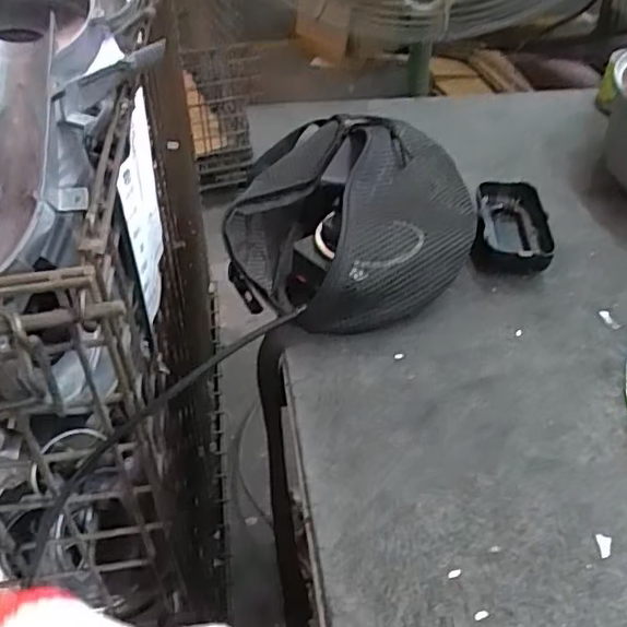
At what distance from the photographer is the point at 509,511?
363mm

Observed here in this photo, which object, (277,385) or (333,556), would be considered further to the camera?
(277,385)

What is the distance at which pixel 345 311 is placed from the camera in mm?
458

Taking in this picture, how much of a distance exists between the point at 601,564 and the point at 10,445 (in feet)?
1.38

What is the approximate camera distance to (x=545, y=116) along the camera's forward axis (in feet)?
2.40

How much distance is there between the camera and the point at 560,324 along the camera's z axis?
47.7 centimetres

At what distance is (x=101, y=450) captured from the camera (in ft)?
1.51

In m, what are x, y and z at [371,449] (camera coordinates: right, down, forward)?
(0.034, 0.080, 0.390)

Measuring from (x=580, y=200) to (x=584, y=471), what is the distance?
0.29 metres

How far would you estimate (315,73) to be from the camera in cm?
209.1

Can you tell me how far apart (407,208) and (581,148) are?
242mm

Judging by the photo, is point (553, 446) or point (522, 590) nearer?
point (522, 590)

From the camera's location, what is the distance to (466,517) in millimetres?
360

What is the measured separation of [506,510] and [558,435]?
6.7cm

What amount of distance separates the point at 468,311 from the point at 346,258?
106 millimetres

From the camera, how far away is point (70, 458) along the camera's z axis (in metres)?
0.47

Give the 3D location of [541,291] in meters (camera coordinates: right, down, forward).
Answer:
(0.173, -0.017, 0.504)

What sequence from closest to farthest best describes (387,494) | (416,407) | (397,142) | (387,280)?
(387,494) < (416,407) < (387,280) < (397,142)

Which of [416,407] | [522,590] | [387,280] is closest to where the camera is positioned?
[522,590]

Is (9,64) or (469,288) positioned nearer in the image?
(9,64)

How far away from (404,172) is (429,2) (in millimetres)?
541

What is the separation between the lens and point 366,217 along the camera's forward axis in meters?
0.48

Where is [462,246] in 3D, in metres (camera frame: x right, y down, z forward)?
(0.108, -0.049, 0.483)
